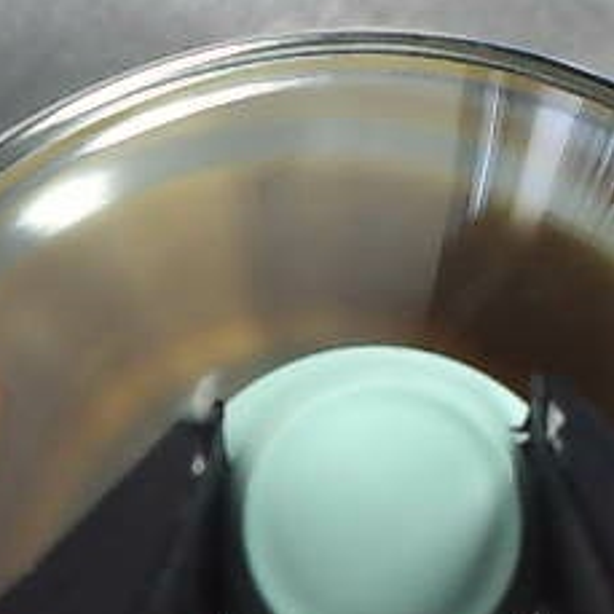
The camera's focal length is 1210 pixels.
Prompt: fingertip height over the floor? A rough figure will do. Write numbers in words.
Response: One hundred eighty-six millimetres.

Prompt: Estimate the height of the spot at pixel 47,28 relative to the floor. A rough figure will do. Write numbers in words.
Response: Zero millimetres.

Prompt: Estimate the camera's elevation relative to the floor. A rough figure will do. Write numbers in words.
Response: Three hundred ten millimetres.

